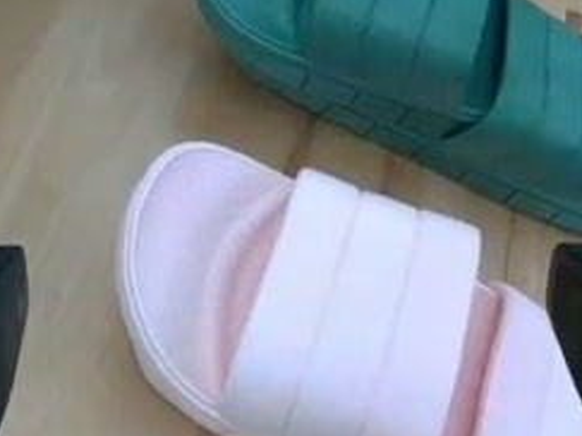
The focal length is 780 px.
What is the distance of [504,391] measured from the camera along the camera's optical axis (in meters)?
0.29

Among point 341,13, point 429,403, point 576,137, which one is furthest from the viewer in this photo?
point 576,137

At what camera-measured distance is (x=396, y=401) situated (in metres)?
0.26

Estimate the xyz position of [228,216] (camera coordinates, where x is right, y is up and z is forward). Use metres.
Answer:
(-0.025, 0.001, 0.299)

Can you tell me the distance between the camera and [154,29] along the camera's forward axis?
0.41 meters

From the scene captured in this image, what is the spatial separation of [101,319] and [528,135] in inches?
8.31

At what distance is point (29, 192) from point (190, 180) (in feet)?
0.32

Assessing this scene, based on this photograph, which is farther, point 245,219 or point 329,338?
point 245,219

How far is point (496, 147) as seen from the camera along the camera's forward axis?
377 mm

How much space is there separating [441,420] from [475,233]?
0.07 meters

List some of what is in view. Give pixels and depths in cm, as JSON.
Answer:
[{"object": "pink slide", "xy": [377, 322], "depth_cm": 26.4}]

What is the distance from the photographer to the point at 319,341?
261 mm

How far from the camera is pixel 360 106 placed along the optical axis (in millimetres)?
377

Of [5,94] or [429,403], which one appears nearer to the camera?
[429,403]

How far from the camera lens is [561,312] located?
4.37 inches

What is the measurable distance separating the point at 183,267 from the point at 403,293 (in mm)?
79

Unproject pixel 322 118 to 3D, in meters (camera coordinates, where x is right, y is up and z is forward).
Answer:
(0.016, 0.053, 0.411)

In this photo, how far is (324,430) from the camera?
26.2 cm
